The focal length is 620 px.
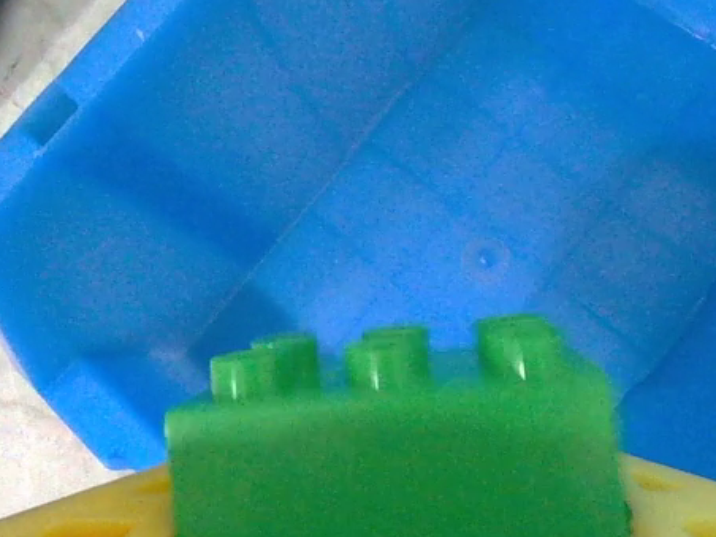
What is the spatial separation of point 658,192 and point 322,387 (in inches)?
6.78

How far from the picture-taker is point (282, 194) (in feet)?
0.689

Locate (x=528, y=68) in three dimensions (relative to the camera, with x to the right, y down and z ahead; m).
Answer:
(0.062, -0.073, 0.220)

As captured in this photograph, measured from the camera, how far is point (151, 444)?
0.170m

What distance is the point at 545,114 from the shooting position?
216mm

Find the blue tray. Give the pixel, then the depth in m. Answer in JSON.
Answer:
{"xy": [292, 182], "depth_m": 0.210}

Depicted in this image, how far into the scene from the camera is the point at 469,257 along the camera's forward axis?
21.3 centimetres

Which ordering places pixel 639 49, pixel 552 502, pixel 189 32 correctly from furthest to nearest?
pixel 639 49
pixel 189 32
pixel 552 502

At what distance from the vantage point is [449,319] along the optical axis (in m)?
0.210

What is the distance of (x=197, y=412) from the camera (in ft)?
0.219

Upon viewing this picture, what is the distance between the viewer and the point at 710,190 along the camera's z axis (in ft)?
0.652

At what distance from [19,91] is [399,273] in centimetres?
18.3

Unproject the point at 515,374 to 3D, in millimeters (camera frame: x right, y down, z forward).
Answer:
(18, 12, 70)

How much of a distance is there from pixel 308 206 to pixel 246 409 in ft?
0.545

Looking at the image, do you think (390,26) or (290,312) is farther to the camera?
(290,312)

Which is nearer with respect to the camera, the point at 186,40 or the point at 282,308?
the point at 186,40

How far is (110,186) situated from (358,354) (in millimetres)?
98

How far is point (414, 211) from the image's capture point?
0.722ft
